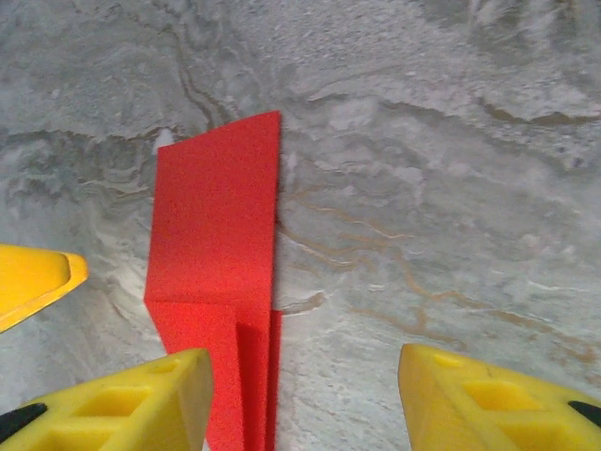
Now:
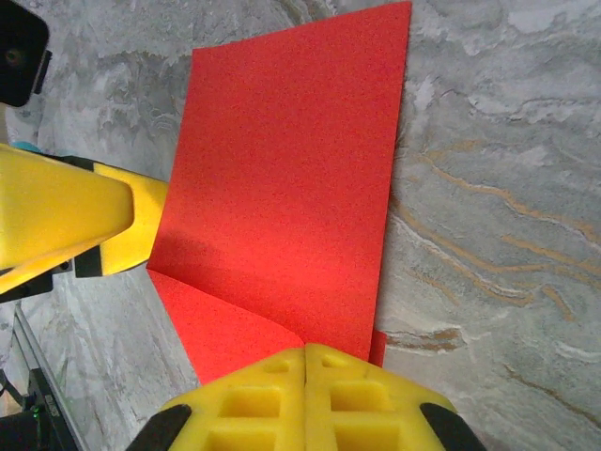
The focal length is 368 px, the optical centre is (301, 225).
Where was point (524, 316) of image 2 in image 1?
[353, 275]
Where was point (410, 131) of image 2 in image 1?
[286, 182]
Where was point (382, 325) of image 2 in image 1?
[279, 303]
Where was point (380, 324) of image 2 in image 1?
[278, 302]
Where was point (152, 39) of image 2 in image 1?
[77, 122]
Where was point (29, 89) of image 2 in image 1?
moved
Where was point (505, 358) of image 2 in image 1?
[347, 301]
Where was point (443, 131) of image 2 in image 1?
[304, 180]
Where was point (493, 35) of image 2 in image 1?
[324, 130]
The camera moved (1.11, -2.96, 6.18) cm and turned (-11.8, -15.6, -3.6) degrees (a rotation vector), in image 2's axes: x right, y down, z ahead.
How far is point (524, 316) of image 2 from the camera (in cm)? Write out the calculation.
Match in image 1: (353, 275)
Lens distortion: small
With the camera's turn undone = (353, 275) rotated by (11.8, 15.6, 3.6) degrees = (460, 206)
Shift in y = 206 − 316 = -110 px
Pixels from centre = 206 − 225 = -19 px
Depth = (focal length × move down − pixels from centre × move ahead) / shift = (368 × (-2.96) − (-19) × 6.18) / (-110) = (-1089.28 − (-117.42)) / (-110) = -971.86 / (-110) = 8.8 cm
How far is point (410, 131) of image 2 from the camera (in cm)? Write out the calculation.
Match in image 1: (286, 182)
Lens distortion: small
With the camera's turn undone = (286, 182) rotated by (11.8, 15.6, 3.6) degrees = (395, 102)
Shift in y = 102 − 131 = -29 px
Pixels from centre = 102 − 225 = -123 px
Depth = (focal length × move down − pixels from centre × move ahead) / shift = (368 × (-2.96) − (-123) × 6.18) / (-29) = (-1089.28 − (-760.14)) / (-29) = -329.14 / (-29) = 11.3 cm
